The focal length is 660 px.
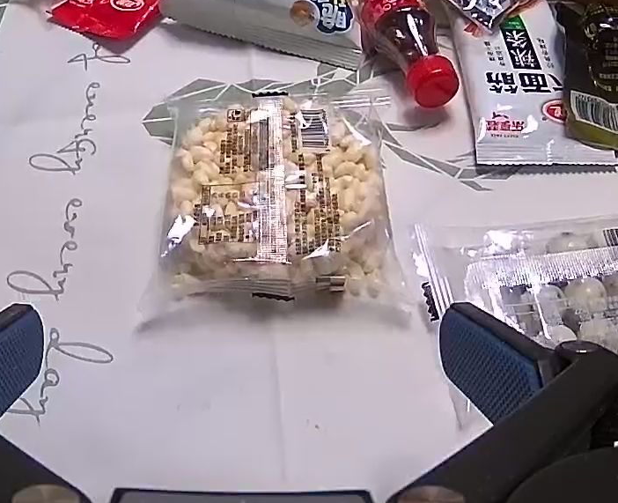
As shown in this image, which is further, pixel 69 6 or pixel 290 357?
pixel 69 6

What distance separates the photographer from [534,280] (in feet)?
0.710

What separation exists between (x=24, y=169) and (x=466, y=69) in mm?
203

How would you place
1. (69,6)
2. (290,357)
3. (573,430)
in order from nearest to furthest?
(573,430)
(290,357)
(69,6)

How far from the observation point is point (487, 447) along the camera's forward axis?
7.6 centimetres

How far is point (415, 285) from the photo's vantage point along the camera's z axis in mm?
234

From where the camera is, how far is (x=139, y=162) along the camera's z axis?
26.8 cm

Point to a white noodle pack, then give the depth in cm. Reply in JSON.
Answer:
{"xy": [525, 87], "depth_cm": 27.4}

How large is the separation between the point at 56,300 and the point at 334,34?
0.171 metres

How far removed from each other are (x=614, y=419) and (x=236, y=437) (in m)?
0.133

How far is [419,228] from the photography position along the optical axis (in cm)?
24.7

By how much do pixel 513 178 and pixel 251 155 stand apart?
0.107 meters

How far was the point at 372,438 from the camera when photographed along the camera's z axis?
7.98 inches

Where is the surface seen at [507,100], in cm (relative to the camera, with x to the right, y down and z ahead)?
(8.7, -6.3, 27.1)

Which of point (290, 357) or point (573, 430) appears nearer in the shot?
point (573, 430)

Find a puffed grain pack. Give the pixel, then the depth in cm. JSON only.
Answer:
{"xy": [278, 210], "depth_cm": 22.5}

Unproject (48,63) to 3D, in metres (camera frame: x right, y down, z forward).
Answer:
(-0.132, -0.094, 0.307)

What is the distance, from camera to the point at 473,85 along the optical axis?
27.7 cm

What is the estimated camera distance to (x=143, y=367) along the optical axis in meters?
0.216

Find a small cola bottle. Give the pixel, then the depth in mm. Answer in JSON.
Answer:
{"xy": [401, 30], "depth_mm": 280}
